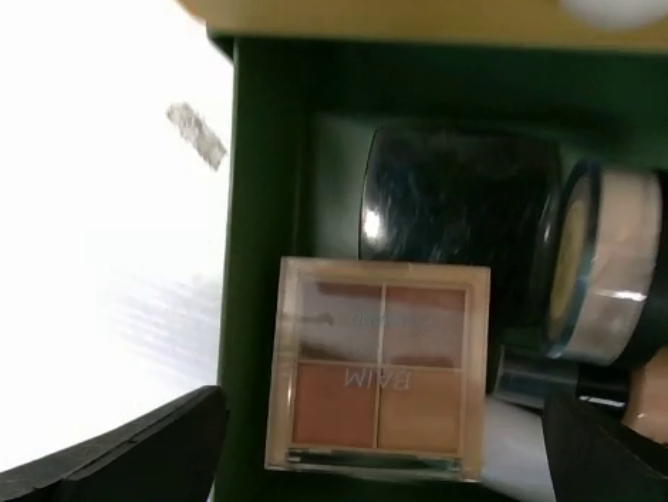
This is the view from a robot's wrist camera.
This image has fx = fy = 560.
After turning the printed photo 180 degrees, which side of the white cylinder located at 515,461 is the palette on, right or left? Right
To bring the palette horizontally closer to the white cylinder located at 515,461, is moving it leftward in the image the wrong way? Yes
